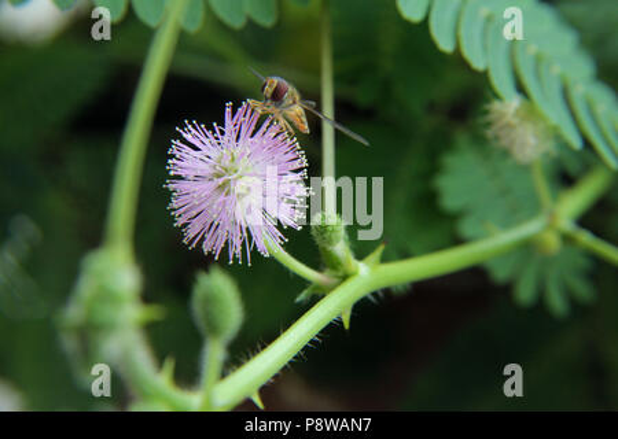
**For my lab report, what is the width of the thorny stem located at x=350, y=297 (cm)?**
Something like 0.3 centimetres.

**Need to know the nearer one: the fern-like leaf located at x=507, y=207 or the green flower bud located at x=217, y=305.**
I'd say the green flower bud.

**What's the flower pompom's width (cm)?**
About 1.7 centimetres, judging by the image.

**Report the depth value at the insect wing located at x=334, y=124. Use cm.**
Maybe 10.5 centimetres.

